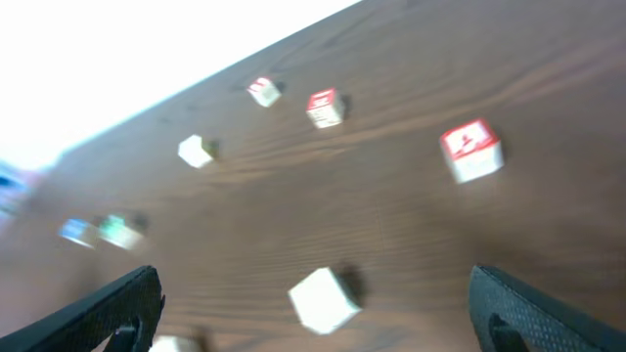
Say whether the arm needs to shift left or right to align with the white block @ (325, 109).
Pretty sure it's right.
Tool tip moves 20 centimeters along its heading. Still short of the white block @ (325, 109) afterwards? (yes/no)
yes
